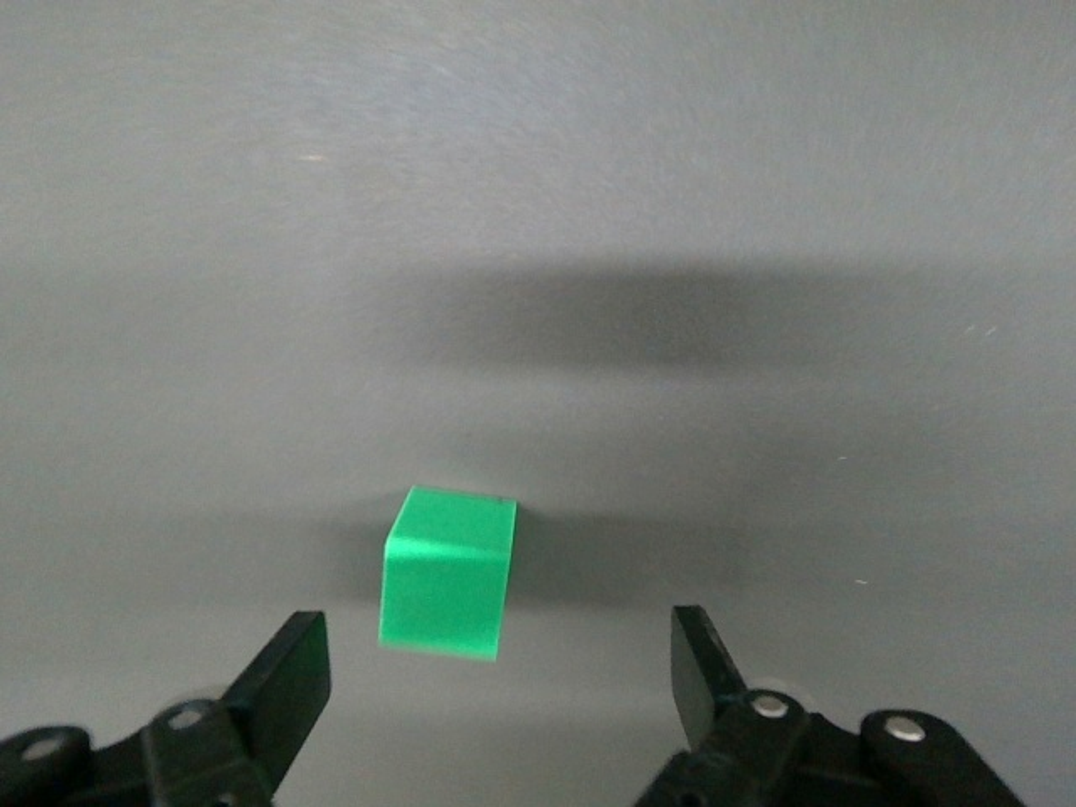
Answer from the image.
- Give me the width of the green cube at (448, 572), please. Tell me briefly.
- To grasp the green cube at (448, 572), the gripper must open about 0.034 metres.
